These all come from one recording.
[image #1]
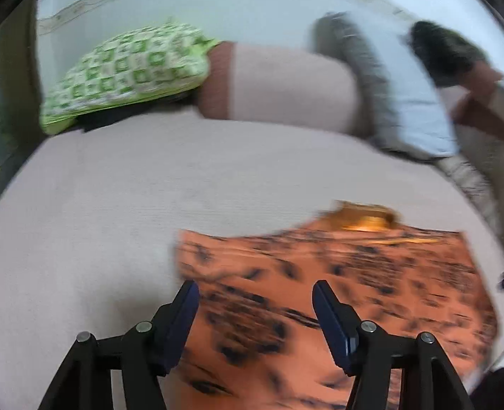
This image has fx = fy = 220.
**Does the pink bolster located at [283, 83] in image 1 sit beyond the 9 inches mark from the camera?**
Yes.

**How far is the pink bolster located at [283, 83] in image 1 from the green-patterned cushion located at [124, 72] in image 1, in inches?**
16

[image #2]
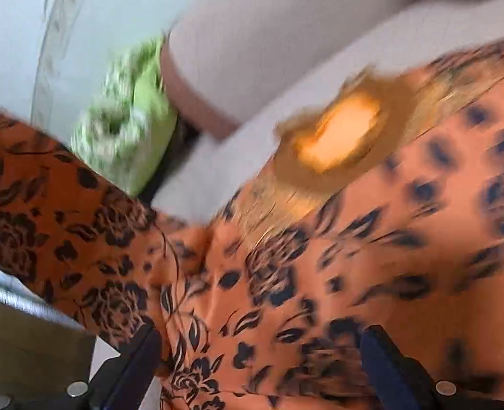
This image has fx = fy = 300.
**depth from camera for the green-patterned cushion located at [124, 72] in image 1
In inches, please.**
14

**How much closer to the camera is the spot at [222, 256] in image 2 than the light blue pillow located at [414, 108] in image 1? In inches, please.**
5

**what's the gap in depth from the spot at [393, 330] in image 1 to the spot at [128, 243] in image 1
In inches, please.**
3

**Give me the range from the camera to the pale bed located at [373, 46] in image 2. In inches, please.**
11

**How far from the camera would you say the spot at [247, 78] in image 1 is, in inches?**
20

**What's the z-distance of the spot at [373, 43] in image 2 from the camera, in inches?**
11

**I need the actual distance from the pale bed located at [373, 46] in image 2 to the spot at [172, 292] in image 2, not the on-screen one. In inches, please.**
14

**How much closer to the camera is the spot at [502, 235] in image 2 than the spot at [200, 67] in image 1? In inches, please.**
12

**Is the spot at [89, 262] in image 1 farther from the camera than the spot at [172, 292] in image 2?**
No.

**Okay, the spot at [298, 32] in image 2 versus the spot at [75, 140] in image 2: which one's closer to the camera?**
spot at [298, 32] in image 2

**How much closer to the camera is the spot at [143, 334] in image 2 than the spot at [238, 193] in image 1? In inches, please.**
9

